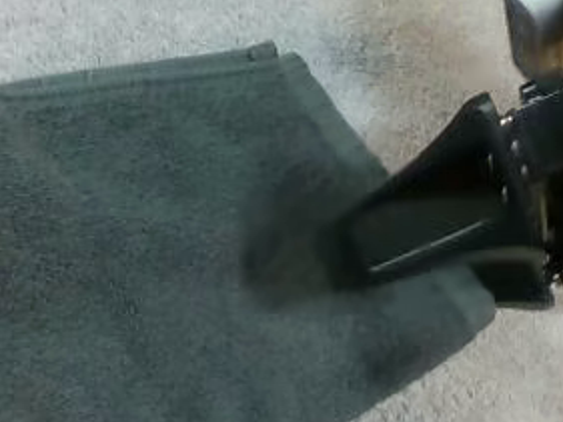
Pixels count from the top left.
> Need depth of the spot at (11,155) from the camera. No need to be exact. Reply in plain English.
I'd say 39cm.
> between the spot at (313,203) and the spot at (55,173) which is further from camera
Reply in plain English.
Probably the spot at (313,203).
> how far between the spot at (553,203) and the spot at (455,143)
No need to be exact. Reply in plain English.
Roughly 4cm in a straight line.
